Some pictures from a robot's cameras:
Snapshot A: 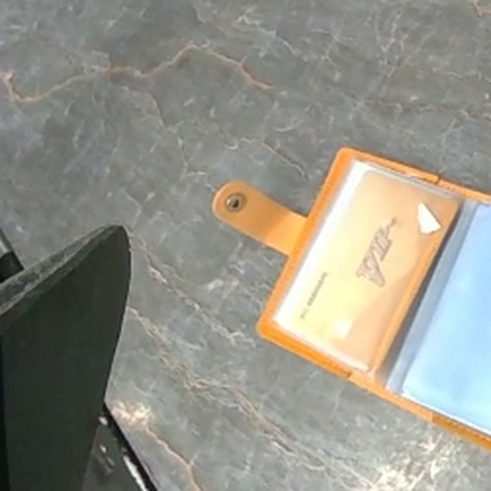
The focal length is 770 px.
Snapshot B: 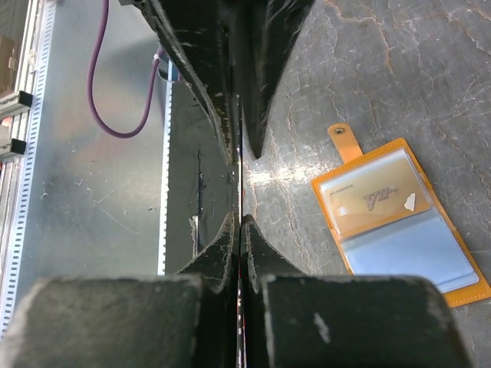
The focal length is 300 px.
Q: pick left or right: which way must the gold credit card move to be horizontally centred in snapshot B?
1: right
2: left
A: 2
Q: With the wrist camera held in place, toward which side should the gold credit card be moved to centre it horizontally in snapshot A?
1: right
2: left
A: 2
